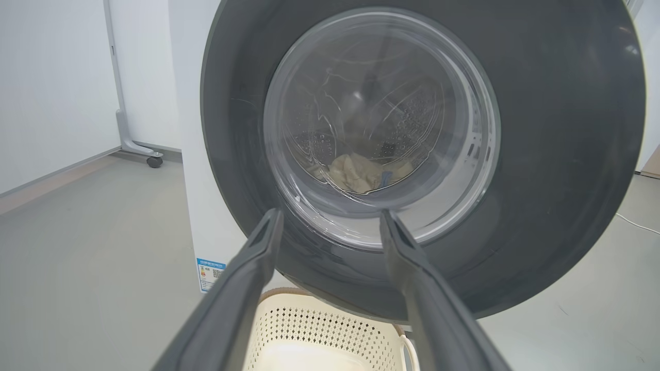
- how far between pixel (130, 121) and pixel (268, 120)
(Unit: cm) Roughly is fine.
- Close to 111 centimeters.
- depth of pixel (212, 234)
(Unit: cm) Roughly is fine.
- About 51 centimeters.
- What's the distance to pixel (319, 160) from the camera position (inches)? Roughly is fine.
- Maybe 18 inches.
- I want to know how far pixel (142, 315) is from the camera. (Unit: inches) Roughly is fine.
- The camera is 22 inches from pixel (142, 315).
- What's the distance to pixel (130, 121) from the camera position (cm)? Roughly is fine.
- The camera is 113 centimeters from pixel (130, 121).
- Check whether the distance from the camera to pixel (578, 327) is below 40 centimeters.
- No.
